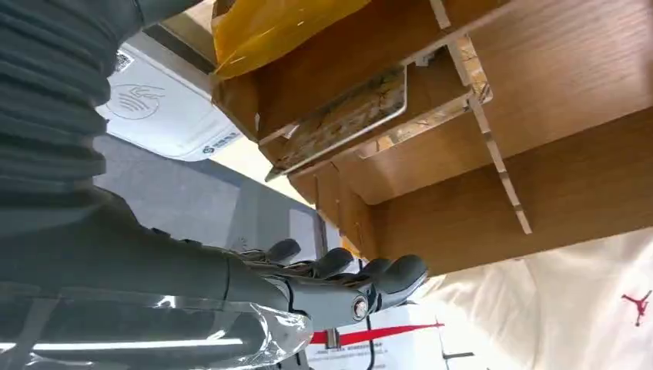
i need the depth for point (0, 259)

Approximately 7.3 cm

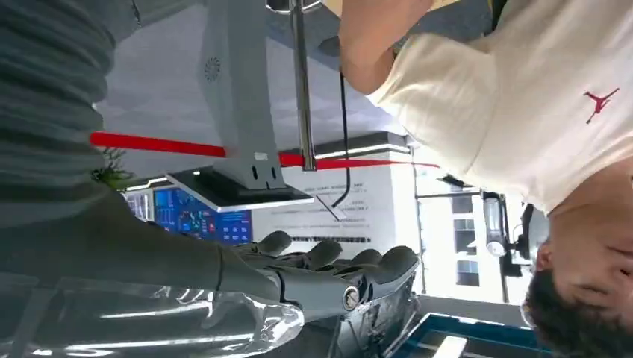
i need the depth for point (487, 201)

Approximately 166.6 cm

